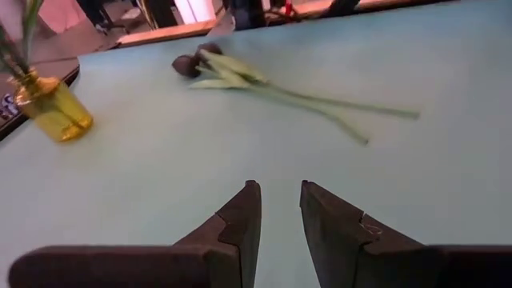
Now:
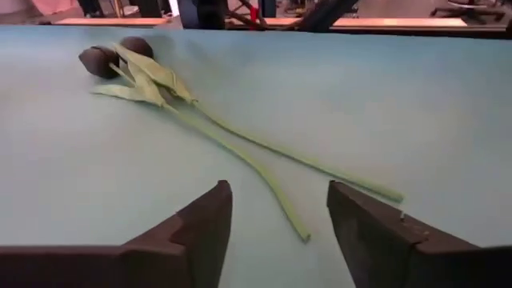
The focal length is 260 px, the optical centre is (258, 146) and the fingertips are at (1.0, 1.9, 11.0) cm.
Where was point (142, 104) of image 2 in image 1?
[230, 89]
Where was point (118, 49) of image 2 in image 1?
[205, 54]
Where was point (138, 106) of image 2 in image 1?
[227, 91]
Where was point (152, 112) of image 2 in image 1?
[239, 93]
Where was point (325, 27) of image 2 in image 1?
[350, 8]
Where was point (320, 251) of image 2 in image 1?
[376, 149]
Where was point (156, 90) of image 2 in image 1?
[240, 78]
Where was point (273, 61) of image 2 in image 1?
[314, 43]
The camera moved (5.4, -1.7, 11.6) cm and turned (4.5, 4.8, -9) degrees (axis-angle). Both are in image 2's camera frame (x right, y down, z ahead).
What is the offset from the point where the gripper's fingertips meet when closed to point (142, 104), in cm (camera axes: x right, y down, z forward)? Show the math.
In image 1: (230, 89)
Lens distortion: small
Without the rotation = (230, 89) rotated by (-4.5, -4.8, 9) degrees = (216, 104)
Shift in x = 216 − 142 = 74 px
Pixels from centre = 216 − 258 = -42 px
Depth = (focal length × move right − pixels from centre × move ahead) ÷ shift = (260 × 5.4 − (-42) × 11.6) ÷ 74 = (1404 − (-487.2)) ÷ 74 = 1891.2 ÷ 74 = 25.6 cm
Right of the camera = (x − centre x) × depth ÷ focal length = (142 − 258) × 25.6 ÷ 260 = -11.4 cm
Down from the camera = (y − centre y) × depth ÷ focal length = (104 − 146) × 25.6 ÷ 260 = -4.1 cm
Offset = (right, down, depth) − fingertips = (-11.4, -4.1, 25.6) − (1.0, 1.9, 11.0) = (-12.4, -6.0, 14.6) cm
Between the fingers? no
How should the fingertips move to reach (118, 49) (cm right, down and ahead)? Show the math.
In image 1: (205, 54)
Lens distortion: small
Without the rotation = (205, 54) rotated by (-4.5, -4.8, 9) degrees = (197, 66)
Shift in x = 197 − 118 = 79 px
Pixels from centre = 197 − 258 = -61 px
Depth = (focal length × move right − pixels from centre × move ahead) ÷ shift = (260 × 5.4 − (-61) × 11.6) ÷ 79 = (1404 − (-707.6)) ÷ 79 = 2111.6 ÷ 79 = 26.7 cm
Right of the camera ≈ -14.6 cm
Down from the camera ≈ -10.1 cm
Offset = (right, down, depth) − fingertips = (-14.6, -10.1, 26.7) − (1.0, 1.9, 11.0) = (-15.6, -12.0, 15.7) cm
Between the fingers? no
